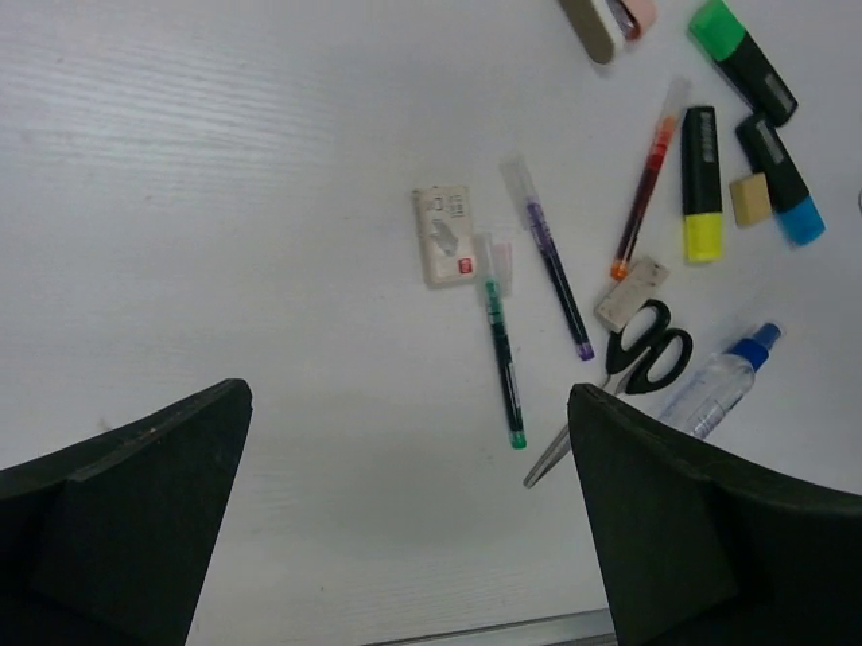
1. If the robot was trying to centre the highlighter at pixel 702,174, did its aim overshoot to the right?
no
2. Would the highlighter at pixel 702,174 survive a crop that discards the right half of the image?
no
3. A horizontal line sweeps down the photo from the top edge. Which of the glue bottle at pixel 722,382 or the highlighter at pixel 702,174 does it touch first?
the highlighter
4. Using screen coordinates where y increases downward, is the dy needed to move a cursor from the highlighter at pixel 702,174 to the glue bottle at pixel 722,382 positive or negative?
positive
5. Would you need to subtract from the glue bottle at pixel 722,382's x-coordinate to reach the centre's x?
yes
